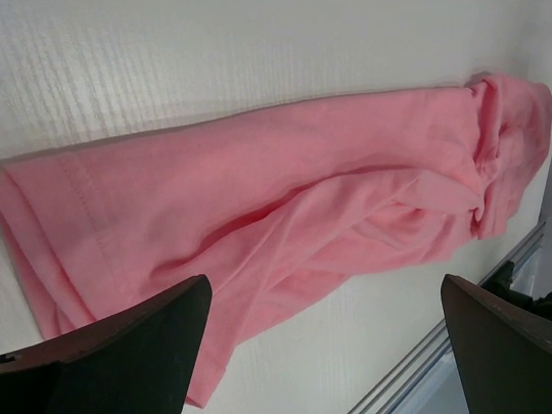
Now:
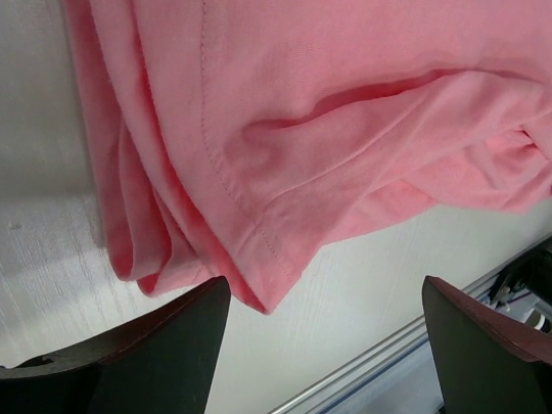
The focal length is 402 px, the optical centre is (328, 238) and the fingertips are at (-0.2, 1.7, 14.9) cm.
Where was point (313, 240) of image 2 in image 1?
[229, 340]
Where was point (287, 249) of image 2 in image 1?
[208, 352]
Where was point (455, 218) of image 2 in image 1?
[381, 279]
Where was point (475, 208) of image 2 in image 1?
[393, 268]
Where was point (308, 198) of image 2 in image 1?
[214, 309]
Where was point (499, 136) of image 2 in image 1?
[380, 212]
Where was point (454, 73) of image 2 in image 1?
[310, 186]
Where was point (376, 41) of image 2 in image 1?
[233, 189]
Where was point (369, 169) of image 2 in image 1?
[252, 277]
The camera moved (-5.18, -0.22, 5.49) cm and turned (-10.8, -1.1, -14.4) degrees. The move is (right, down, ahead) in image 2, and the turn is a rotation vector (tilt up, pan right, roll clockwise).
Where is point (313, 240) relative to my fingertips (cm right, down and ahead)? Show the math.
Match in image 1: (229, 340)
Lens distortion: small
Without the rotation = (229, 340) rotated by (10.8, 1.1, 14.4) degrees = (227, 237)
Parallax in x = 227 - 313 = -86 px
Pixels from centre = 227 - 328 = -101 px
Depth = (focal length * move right - pixels from centre * move ahead) / parallax = (402 * (-5.18) - (-101) * 5.49) / (-86) = (-2082.36 - (-554.49)) / (-86) = -1527.87 / (-86) = 17.8 cm
Right of the camera = (x - centre x) * depth / focal length = (313 - 328) * 17.8 / 402 = -0.7 cm
Down from the camera = (y - centre y) * depth / focal length = (240 - 238) * 17.8 / 402 = 0.1 cm
From the fingertips = (right, down, depth) - fingertips = (-0.7, 0.1, 17.8) - (-0.2, 1.7, 14.9) = (-0.5, -1.6, 2.9) cm
Between the fingers? no
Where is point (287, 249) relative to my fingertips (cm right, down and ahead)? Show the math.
Match in image 1: (208, 352)
Lens distortion: small
Without the rotation = (208, 352) rotated by (10.8, 1.1, 14.4) degrees = (205, 243)
Parallax in x = 205 - 287 = -82 px
Pixels from centre = 205 - 328 = -123 px
Depth = (focal length * move right - pixels from centre * move ahead) / parallax = (402 * (-5.18) - (-123) * 5.49) / (-82) = (-2082.36 - (-675.27)) / (-82) = -1407.09 / (-82) = 17.2 cm
Right of the camera = (x - centre x) * depth / focal length = (287 - 328) * 17.2 / 402 = -1.8 cm
Down from the camera = (y - centre y) * depth / focal length = (249 - 238) * 17.2 / 402 = 0.5 cm
From the fingertips = (right, down, depth) - fingertips = (-1.8, 0.5, 17.2) - (-0.2, 1.7, 14.9) = (-1.6, -1.2, 2.3) cm
Between the fingers? no
